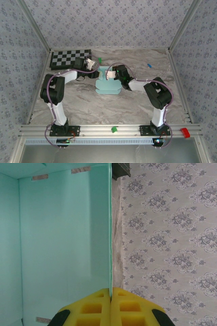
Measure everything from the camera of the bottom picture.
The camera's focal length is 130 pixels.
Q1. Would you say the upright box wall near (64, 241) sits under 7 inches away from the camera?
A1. Yep

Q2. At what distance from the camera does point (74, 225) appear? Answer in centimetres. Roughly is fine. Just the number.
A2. 13

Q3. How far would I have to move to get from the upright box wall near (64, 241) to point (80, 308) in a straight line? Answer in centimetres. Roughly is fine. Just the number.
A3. 8

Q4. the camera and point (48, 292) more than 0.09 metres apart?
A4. Yep

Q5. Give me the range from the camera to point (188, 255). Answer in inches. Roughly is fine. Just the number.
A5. 14

